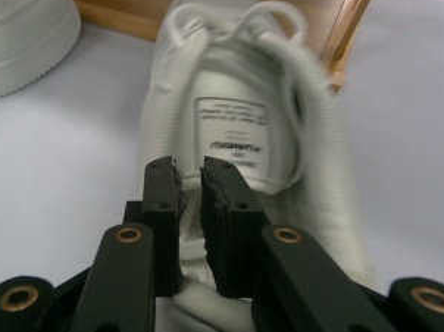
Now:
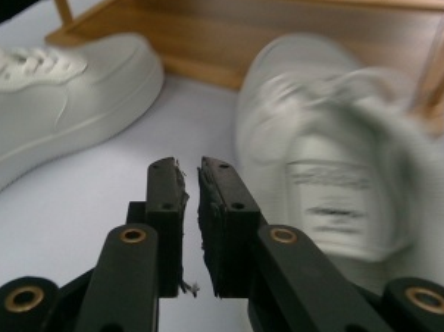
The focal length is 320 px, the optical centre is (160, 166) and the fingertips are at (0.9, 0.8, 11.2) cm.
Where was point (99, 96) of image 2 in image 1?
[2, 38]
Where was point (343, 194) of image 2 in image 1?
[245, 130]
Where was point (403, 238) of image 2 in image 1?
[300, 173]
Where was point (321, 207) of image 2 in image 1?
[225, 141]
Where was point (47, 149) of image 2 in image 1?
out of view
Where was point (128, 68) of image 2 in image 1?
[37, 9]
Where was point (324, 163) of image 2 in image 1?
[228, 101]
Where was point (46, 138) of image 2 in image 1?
out of view
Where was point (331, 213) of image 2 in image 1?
[234, 147]
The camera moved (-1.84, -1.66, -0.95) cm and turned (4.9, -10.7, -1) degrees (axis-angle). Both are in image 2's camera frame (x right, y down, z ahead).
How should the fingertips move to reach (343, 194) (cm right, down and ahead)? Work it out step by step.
Same point in image 1: (245, 130)
Lens distortion: small
With the camera's turn undone = (245, 130) rotated by (-4.9, 10.7, 1) degrees = (313, 158)
Shift in y = 158 − 194 = -36 px
Pixels from centre = 158 − 166 = -8 px
Depth = (focal length × move down − pixels from centre × move ahead) / shift = (320 × (-1.66) − (-8) × (-0.95)) / (-36) = (-531.2 − 7.6) / (-36) = -538.8 / (-36) = 15.0 cm
Right of the camera = (x − centre x) × depth / focal length = (343 − 160) × 15.0 / 320 = 8.6 cm
Down from the camera = (y − centre y) × depth / focal length = (194 − 166) × 15.0 / 320 = 1.3 cm
Offset = (right, down, depth) − fingertips = (8.6, 1.3, 15.0) − (0.9, 0.8, 11.2) = (7.7, 0.5, 3.8) cm
Is that point where the fingertips would close? no
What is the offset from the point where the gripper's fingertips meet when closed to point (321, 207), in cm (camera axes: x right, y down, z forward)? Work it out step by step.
Same point in image 1: (225, 141)
Lens distortion: small
With the camera's turn undone = (225, 141) rotated by (-4.9, 10.7, 1) degrees = (290, 170)
Shift in y = 170 − 207 = -37 px
Pixels from centre = 170 − 166 = 4 px
Depth = (focal length × move down − pixels from centre × move ahead) / shift = (320 × (-1.66) − 4 × (-0.95)) / (-37) = (-531.2 − (-3.8)) / (-37) = -527.4 / (-37) = 14.3 cm
Right of the camera = (x − centre x) × depth / focal length = (321 − 160) × 14.3 / 320 = 7.2 cm
Down from the camera = (y − centre y) × depth / focal length = (207 − 166) × 14.3 / 320 = 1.8 cm
Offset = (right, down, depth) − fingertips = (7.2, 1.8, 14.3) − (0.9, 0.8, 11.2) = (6.3, 1.0, 3.1) cm
Is that point where the fingertips would close? no
